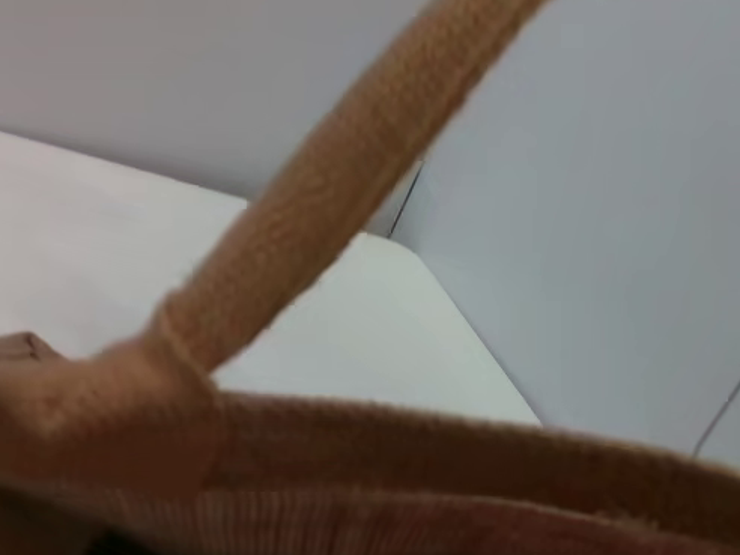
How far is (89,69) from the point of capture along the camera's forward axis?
0.718m

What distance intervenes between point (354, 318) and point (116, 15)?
29.6 cm

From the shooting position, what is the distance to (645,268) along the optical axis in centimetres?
57.8

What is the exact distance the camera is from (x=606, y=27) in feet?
2.204

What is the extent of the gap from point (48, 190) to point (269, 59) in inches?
9.39

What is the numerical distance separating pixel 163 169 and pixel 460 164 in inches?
10.50

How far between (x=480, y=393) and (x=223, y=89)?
0.342 metres

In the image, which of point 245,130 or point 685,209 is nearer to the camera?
point 685,209

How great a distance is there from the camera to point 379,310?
694mm

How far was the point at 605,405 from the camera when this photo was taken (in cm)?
58.1

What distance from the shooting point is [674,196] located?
57.0 cm

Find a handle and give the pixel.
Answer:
(358, 176)

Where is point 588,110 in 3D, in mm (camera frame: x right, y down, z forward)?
(160, -122, 672)

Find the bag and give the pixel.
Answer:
[464, 477]

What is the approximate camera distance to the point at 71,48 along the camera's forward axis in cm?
70.3

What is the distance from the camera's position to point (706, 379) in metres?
0.513

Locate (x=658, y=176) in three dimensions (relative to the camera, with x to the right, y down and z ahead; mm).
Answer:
(184, -64, 589)

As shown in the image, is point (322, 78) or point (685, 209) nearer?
point (685, 209)
